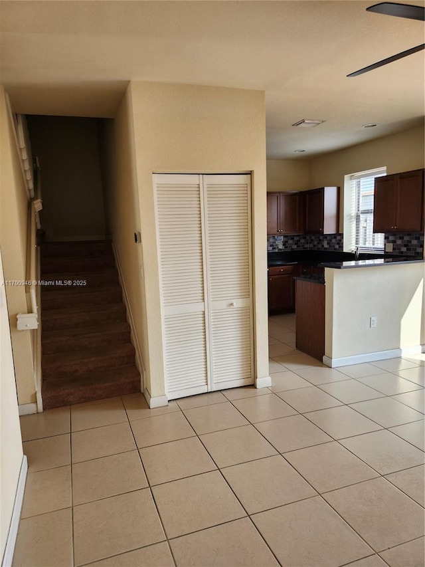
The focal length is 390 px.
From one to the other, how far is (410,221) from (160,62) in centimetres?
341

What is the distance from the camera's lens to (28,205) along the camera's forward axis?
13.9ft

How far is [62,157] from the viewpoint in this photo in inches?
237

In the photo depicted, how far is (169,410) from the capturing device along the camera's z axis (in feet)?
10.9

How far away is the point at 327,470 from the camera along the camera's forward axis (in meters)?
2.42

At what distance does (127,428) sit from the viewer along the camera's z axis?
9.92 feet

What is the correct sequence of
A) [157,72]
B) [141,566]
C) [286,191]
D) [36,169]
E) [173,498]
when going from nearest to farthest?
[141,566] < [173,498] < [157,72] < [36,169] < [286,191]

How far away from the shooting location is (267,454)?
260 centimetres

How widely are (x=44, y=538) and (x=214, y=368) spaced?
6.28 feet

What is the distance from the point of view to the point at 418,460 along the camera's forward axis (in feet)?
8.14

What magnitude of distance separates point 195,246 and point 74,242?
269 cm

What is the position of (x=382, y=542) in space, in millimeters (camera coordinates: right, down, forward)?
(818, 1244, 1862)

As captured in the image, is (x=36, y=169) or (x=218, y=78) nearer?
(x=218, y=78)

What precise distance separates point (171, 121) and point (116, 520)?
9.08ft

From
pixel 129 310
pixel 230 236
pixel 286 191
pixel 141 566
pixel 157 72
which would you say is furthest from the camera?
pixel 286 191

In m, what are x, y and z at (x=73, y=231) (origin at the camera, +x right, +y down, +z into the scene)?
(-2.21, -0.82, 6.14)

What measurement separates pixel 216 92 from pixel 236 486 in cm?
291

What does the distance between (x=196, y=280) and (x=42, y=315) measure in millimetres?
1832

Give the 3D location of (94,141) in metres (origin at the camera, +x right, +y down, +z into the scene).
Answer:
(-1.85, -2.22, 6.08)

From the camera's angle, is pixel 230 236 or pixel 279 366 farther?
pixel 279 366

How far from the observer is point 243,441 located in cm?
278

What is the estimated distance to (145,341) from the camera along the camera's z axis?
133 inches

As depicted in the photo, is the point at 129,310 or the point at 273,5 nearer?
the point at 273,5
